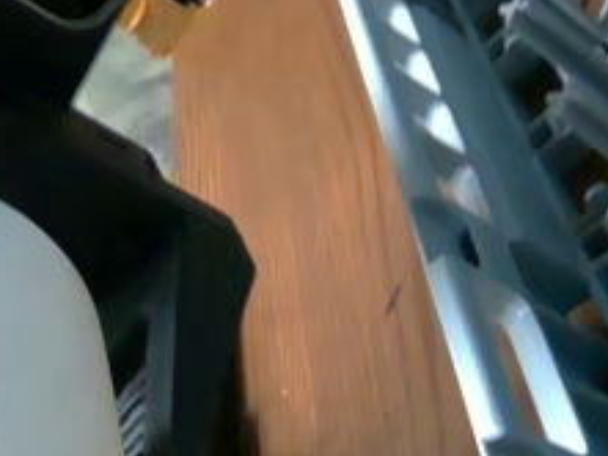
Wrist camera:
what is distance of point x=403, y=251 to the camera
A rough figure will do. Tell me briefly.

In camera coordinates, point x=403, y=251 has a depth of 46 centimeters.

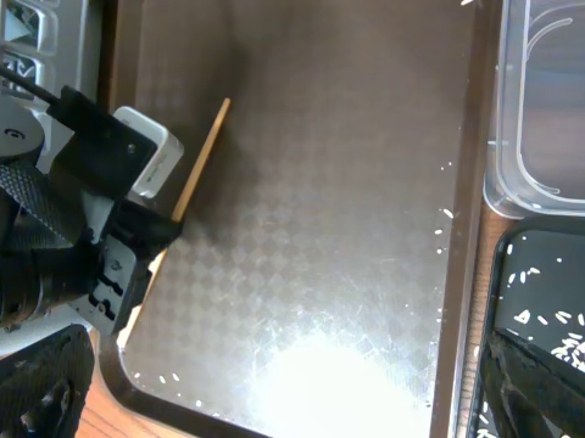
what is distance of point x=121, y=197 to the camera
A rough figure will do. Tell me briefly.

In camera coordinates, point x=121, y=197 has a depth of 22 centimeters.

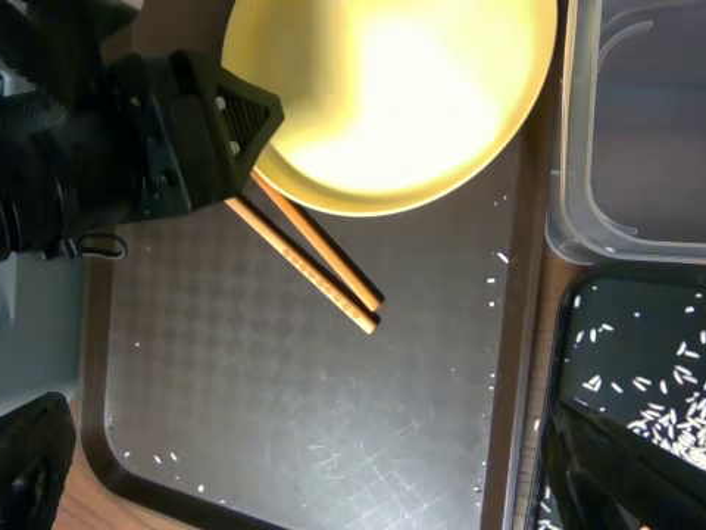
what is distance of point x=216, y=147 to the camera
A rough figure will do. Tell me briefly.

In camera coordinates, point x=216, y=147 has a depth of 20 centimeters.

